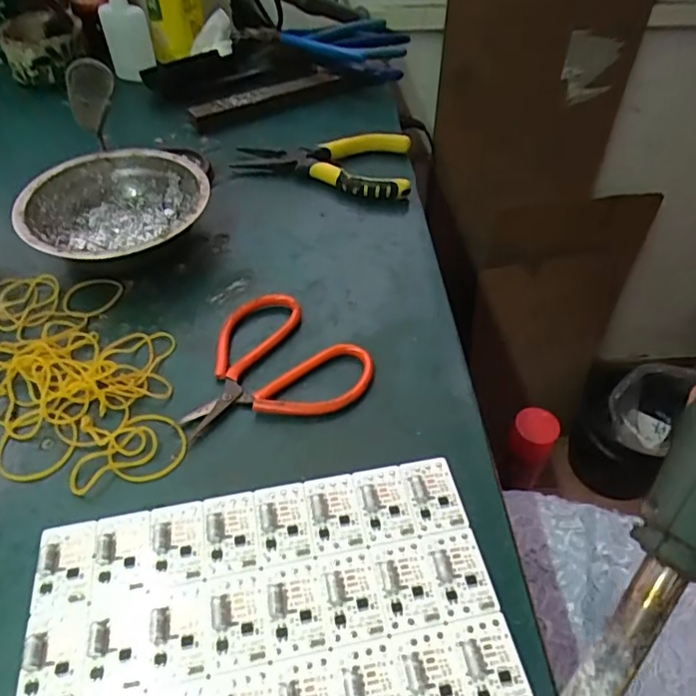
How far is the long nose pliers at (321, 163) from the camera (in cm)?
47.3
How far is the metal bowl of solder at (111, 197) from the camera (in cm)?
40.7
